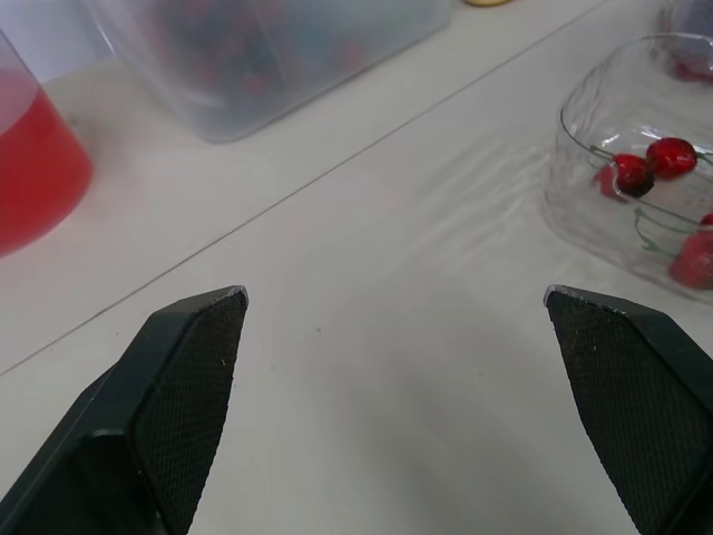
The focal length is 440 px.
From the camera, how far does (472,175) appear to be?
1.110ft

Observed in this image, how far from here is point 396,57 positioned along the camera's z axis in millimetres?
470

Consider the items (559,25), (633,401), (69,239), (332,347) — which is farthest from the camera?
(559,25)

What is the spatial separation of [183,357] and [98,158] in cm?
42.8

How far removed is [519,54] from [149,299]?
41.5cm

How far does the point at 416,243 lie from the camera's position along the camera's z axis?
0.302m

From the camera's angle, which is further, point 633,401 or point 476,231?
point 476,231

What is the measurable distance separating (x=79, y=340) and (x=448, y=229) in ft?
0.843

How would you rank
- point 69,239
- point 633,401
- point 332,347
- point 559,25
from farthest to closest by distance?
point 559,25 > point 69,239 > point 332,347 > point 633,401

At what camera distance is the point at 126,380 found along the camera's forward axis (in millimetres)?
61

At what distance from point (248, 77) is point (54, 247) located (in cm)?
21.1

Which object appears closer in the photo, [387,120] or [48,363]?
[48,363]

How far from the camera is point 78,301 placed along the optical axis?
305 mm

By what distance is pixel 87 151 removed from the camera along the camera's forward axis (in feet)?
1.395

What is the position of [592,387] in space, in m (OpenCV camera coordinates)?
(0.045, 0.023, 0.083)

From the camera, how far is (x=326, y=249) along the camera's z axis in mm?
307

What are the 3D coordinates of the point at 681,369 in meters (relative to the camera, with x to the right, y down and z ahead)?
(0.046, 0.015, 0.062)

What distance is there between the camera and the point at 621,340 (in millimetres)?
74

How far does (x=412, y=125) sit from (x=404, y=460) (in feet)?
0.924

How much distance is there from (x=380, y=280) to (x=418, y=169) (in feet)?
0.367

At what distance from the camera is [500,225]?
0.303 metres

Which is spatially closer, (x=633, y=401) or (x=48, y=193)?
(x=633, y=401)

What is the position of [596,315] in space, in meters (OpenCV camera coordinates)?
(0.045, 0.009, 0.082)
